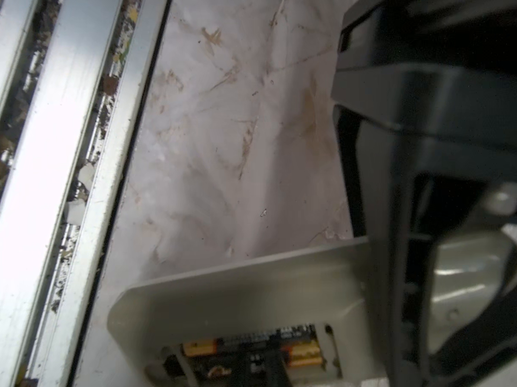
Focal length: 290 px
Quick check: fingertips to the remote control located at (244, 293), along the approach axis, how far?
0.6 centimeters
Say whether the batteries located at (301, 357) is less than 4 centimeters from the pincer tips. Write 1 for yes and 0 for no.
1
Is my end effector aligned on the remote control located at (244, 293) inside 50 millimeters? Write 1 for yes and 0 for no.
1
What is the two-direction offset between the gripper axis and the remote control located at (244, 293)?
left: 0.3 centimeters, then up: 2.5 centimeters
